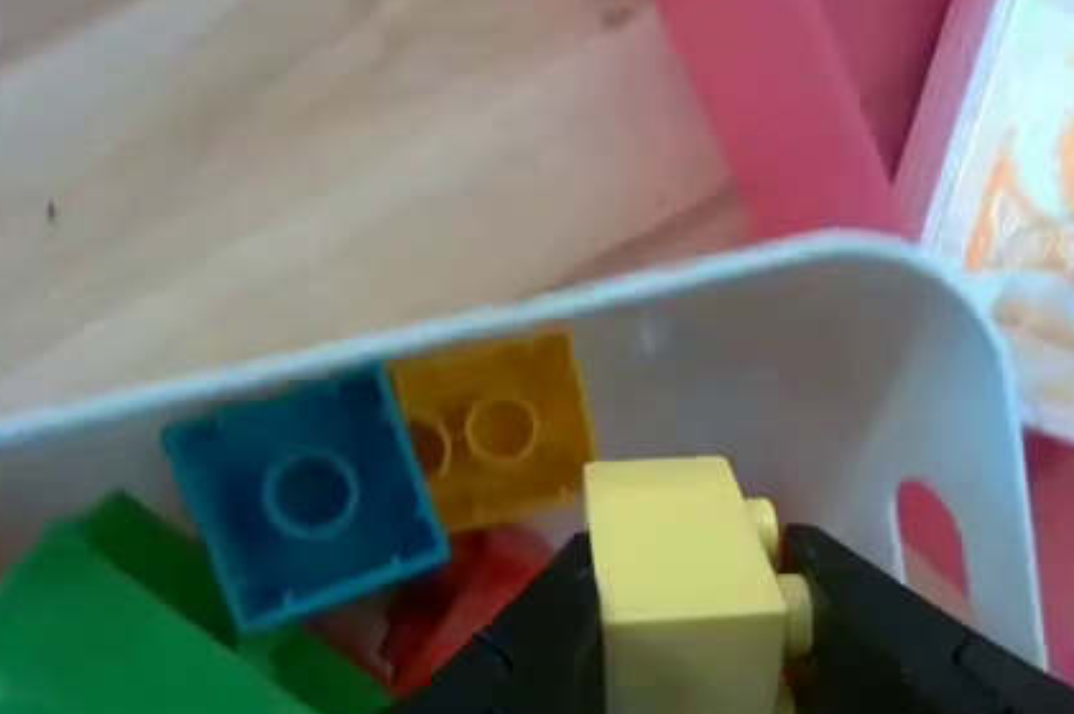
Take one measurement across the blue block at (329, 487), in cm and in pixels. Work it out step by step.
True span ≈ 3.2 cm
Opposite edges: (202, 534), (413, 457)
Apparent span = √((413 − 202)² + (534 − 457)²) = 225 px
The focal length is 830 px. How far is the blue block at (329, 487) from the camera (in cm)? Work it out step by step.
Depth = focal length × true span / apparent span = 830 × 3.2 / 225 = 11.8 cm
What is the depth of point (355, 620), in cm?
14.6
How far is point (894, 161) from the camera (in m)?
0.18
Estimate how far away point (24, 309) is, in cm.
15.5
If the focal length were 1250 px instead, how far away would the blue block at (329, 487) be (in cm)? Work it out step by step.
Depth = focal length × true span / apparent span = 1250 × 3.2 / 225 = 17.8 cm
